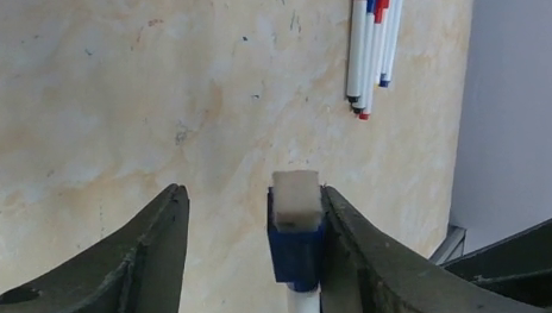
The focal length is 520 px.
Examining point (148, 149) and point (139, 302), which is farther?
point (148, 149)

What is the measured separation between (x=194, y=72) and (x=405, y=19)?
9.86 inches

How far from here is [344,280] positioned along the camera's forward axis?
0.314ft

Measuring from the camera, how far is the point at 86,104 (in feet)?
0.64

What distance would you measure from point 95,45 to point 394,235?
39.2 cm

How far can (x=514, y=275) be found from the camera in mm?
160

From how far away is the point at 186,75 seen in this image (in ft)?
0.77

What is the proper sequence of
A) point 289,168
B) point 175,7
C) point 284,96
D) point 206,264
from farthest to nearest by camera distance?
point 289,168 → point 284,96 → point 206,264 → point 175,7

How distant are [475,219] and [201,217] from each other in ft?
1.79

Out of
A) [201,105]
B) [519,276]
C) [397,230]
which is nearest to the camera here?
[519,276]

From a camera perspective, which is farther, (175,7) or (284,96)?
(284,96)

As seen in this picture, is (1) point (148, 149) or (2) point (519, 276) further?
(1) point (148, 149)

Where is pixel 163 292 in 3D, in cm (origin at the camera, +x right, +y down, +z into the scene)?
(-2.2, 2.6, 9.9)

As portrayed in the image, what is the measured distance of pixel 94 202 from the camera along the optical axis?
0.690 ft

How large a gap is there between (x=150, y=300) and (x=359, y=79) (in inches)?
11.85

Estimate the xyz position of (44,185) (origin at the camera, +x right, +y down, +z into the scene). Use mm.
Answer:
(-87, 11, 189)

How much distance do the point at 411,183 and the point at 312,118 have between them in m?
0.23

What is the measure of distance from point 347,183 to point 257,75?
0.513ft

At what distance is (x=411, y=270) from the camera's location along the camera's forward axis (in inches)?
3.35

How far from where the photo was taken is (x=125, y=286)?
0.08m

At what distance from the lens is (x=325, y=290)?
117 mm

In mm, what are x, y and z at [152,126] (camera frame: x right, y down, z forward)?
(-55, -13, 226)

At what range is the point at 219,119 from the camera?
10.34 inches
